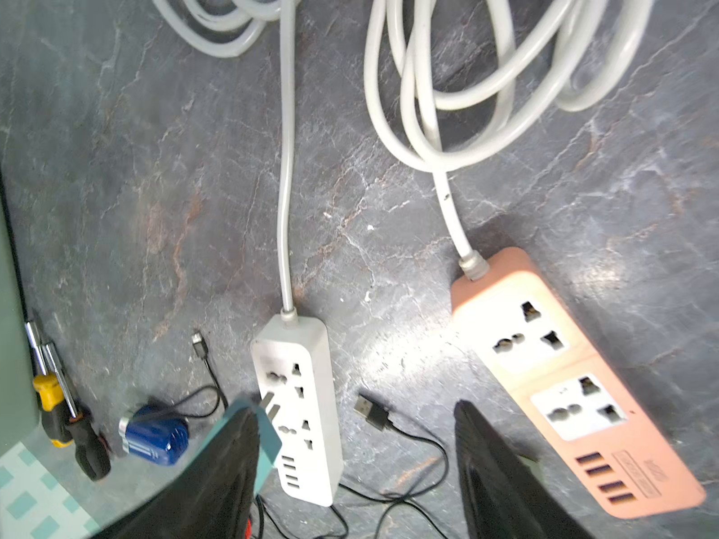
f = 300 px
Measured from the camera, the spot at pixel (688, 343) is 169 millimetres away.
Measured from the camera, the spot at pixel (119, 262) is 278 millimetres away.
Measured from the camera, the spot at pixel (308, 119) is 181 millimetres away.
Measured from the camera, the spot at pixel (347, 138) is 178 millimetres away.
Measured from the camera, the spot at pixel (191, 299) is 269 millimetres away.
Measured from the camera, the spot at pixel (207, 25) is 173 millimetres away.
